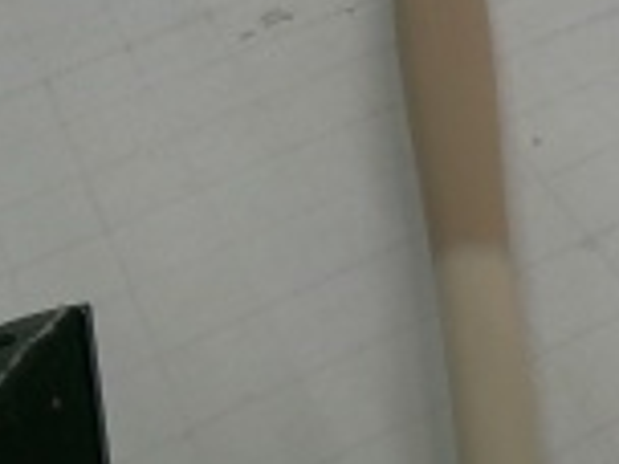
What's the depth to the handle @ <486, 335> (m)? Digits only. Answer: 0.176
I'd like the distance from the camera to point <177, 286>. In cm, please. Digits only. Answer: 20.0
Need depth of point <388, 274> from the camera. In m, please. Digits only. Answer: 0.193
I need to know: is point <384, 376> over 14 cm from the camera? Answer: yes
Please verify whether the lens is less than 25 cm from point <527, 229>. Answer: yes
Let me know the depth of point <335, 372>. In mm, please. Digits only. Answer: 180
